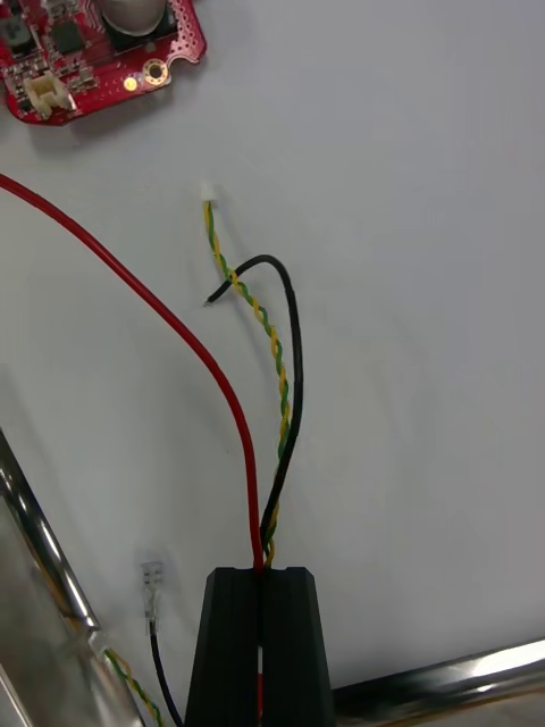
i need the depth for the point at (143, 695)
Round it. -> 16 centimeters
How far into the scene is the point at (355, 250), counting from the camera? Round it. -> 13 centimeters
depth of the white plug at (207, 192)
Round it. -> 12 centimeters
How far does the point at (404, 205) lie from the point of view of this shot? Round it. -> 12 centimeters
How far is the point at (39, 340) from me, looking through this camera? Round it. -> 13 centimeters
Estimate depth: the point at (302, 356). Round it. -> 13 centimeters
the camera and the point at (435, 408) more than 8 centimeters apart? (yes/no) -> yes
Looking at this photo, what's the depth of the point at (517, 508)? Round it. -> 14 centimeters
